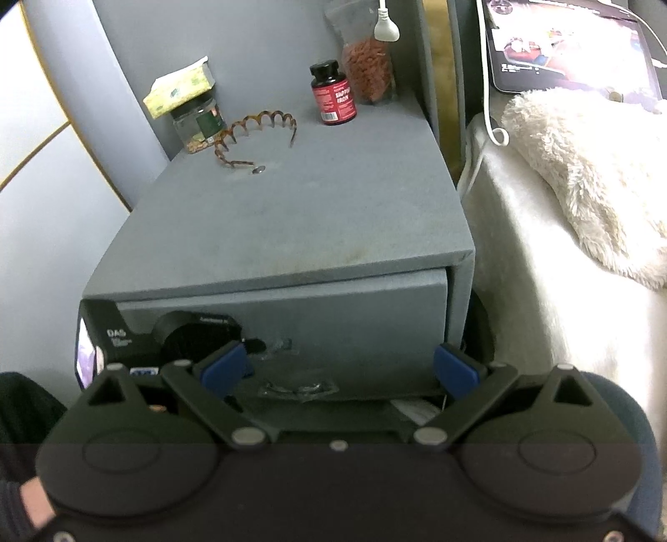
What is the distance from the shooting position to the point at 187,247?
1.035ft

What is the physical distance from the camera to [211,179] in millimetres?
412

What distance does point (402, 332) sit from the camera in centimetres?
32.1

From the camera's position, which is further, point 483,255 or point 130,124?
point 130,124

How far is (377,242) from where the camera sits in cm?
24.7

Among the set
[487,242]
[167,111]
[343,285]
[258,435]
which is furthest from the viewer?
[167,111]

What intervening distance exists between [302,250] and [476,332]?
0.942ft

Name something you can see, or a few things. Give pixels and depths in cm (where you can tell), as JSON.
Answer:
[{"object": "brown comb headband", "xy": [261, 116]}, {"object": "glass jar", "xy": [198, 121]}, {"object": "fluffy white blanket", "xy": [584, 167], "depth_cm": 18.6}, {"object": "tissue pack", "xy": [179, 86], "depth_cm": 40.7}, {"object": "red-labelled pill bottle", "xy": [334, 94], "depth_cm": 38.1}, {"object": "grey fabric-covered nightstand", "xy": [292, 217], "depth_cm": 29.4}]

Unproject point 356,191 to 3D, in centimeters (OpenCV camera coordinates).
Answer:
(1.6, -9.0, 29.4)

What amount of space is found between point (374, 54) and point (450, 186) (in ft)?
0.90

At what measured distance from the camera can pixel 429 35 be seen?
0.26 meters

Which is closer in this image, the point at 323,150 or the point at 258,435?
the point at 258,435

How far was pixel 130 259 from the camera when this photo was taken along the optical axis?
340mm

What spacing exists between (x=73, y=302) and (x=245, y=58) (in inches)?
22.09

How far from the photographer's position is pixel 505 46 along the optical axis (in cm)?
24.8

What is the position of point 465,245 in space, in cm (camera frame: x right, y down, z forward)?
(9.6, -3.0, 22.2)

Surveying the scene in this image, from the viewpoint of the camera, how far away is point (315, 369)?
1.359 feet

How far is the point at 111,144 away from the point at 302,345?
0.69m
